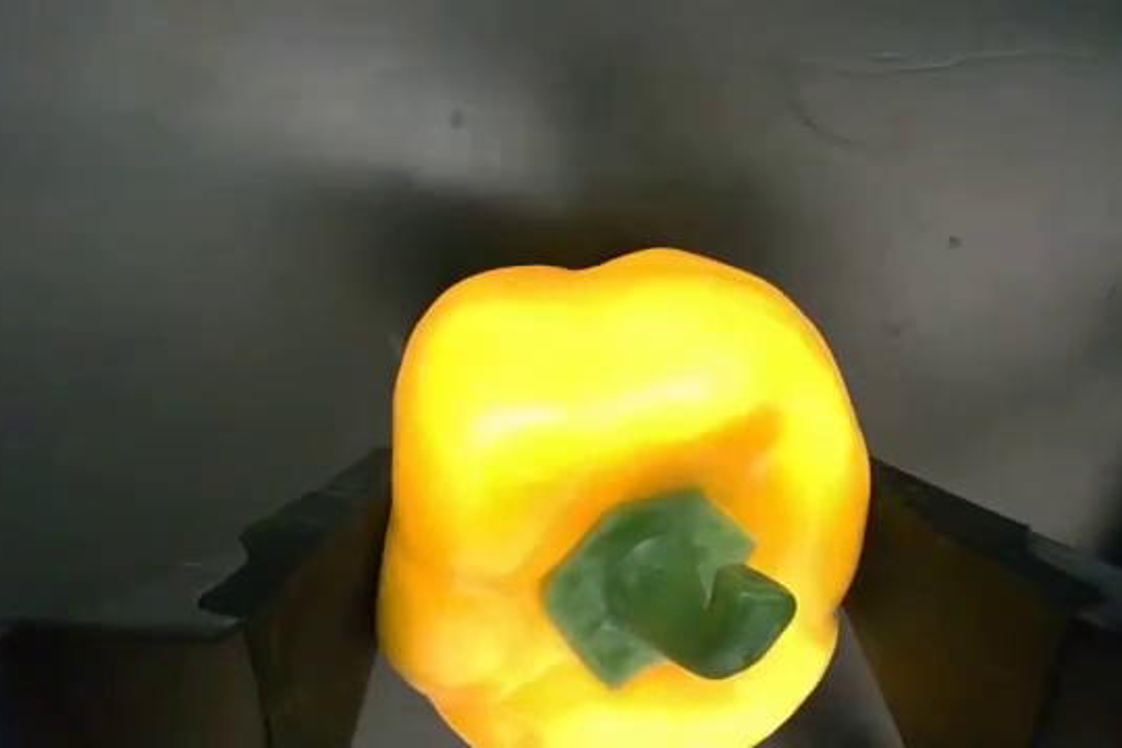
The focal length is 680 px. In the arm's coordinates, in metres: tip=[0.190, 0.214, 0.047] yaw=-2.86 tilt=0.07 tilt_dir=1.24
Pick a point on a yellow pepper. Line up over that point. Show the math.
Yellow pepper: at (618, 489)
Spot straight below the gripper: (631, 488)
Error right in the image ≈ -0.003 m
Error up in the image ≈ 0.013 m
Image right, in the arm's axes = (cos(yaw), sin(yaw)) = (cos(-2.86), sin(-2.86)) = (-0.961, -0.278)
Image up, in the arm's axes = (-sin(yaw), cos(yaw)) = (0.278, -0.961)
Move = error right × image right + error up × image up = -0.003 × (-0.961, -0.278) + 0.013 × (0.278, -0.961) = (0.006, -0.012) m
Target = tip + move = (0.190, 0.214) + (0.006, -0.012) = (0.196, 0.202) m
Distance to move = √(0.006² + (-0.012)²) = 0.013 m
Lined up to begin with (within 0.02 m)? 0.013 < 0.02, so yes
